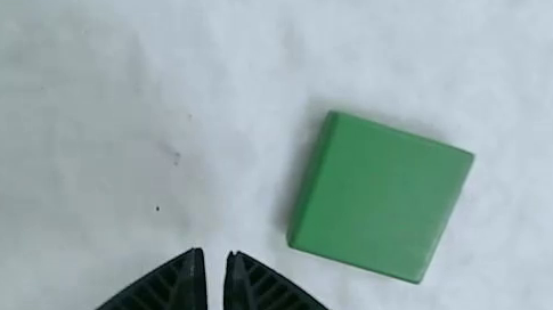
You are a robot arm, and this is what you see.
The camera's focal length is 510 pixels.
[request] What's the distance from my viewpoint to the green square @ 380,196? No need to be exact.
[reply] 13 cm
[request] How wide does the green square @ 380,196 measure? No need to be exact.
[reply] 4 cm
